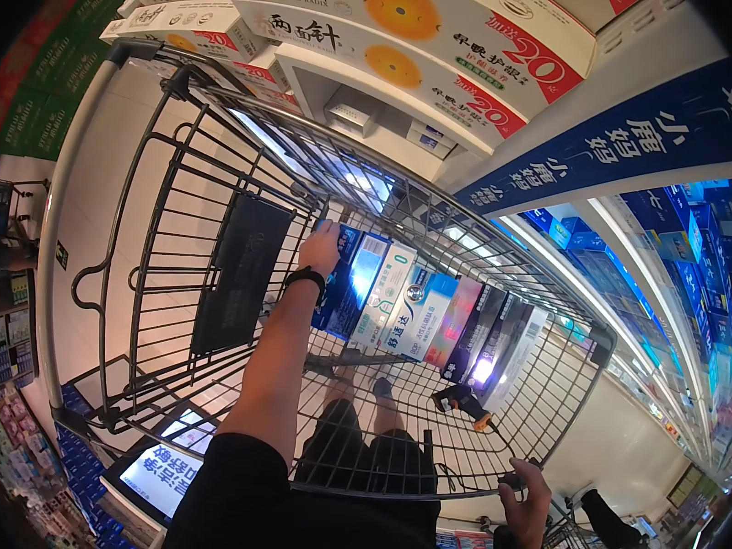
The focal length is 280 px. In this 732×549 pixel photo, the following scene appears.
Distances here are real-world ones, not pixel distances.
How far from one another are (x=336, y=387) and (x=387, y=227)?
15.41 inches

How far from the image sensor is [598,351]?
368 mm

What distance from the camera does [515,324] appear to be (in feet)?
1.769

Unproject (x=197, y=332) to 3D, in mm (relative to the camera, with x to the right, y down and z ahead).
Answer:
(-257, 86, 369)

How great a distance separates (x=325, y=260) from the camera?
0.483 m

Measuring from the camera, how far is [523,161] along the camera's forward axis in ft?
0.582

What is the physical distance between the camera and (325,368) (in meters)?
0.671

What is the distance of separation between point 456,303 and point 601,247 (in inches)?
12.43

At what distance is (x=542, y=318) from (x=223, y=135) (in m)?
1.359

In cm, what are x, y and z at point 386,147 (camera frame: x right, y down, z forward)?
(2.7, -16.7, 34.2)

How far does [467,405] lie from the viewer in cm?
56.6

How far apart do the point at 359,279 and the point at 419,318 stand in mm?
149

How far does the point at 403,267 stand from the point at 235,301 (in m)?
0.321

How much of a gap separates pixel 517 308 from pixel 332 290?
398mm

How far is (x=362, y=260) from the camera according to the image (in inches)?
22.59

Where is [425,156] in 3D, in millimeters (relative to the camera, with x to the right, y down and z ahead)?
(80, -160, 351)

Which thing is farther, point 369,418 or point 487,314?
point 369,418

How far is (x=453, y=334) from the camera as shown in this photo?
56.1 cm

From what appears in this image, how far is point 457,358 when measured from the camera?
1.823 ft
